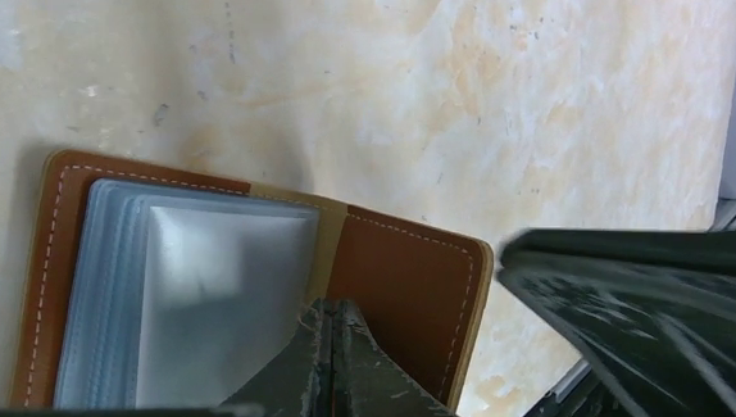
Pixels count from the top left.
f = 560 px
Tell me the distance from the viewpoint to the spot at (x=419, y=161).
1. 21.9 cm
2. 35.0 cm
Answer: 1
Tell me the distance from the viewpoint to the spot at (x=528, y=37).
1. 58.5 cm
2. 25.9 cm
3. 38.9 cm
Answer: 2
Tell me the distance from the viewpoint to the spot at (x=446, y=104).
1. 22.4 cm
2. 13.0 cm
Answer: 1
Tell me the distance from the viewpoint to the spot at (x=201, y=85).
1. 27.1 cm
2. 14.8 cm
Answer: 2
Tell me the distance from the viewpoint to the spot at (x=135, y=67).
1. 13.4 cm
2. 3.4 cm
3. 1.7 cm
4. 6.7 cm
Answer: 1
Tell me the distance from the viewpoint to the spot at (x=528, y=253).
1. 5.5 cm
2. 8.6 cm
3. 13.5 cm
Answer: 3
